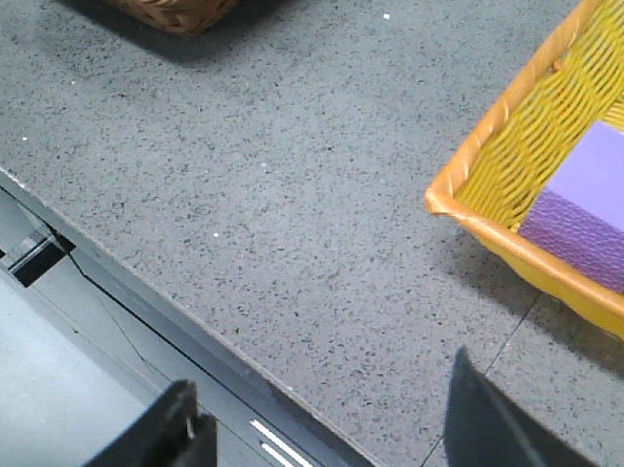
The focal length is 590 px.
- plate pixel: no plate in this image
